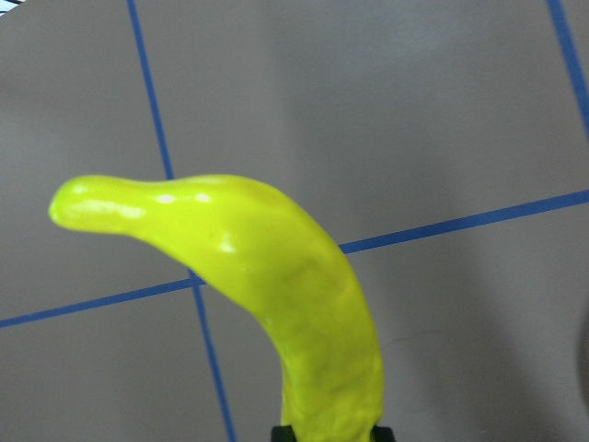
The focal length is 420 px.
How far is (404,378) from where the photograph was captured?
399 millimetres

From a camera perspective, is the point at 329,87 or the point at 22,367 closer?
the point at 329,87

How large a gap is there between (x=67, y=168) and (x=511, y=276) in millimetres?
515

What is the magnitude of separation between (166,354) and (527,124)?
0.439 meters

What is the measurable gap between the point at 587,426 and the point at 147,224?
0.403 meters

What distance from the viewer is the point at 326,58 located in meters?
0.413

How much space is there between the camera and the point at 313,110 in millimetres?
420

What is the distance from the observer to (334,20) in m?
0.409

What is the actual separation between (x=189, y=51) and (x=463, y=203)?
1.078 ft

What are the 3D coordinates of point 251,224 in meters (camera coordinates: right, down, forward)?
(-0.012, 0.001, 0.113)

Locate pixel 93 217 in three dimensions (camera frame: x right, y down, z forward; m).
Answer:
(-0.055, 0.000, 0.116)

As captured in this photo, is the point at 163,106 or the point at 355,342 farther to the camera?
the point at 163,106

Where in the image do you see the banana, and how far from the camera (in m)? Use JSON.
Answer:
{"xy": [304, 286], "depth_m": 0.120}

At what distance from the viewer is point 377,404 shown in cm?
14.1

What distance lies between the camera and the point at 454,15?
37.2cm

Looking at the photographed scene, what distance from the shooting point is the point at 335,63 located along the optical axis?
16.16 inches

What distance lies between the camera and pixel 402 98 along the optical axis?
1.278 feet

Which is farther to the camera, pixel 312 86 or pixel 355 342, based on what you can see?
pixel 312 86
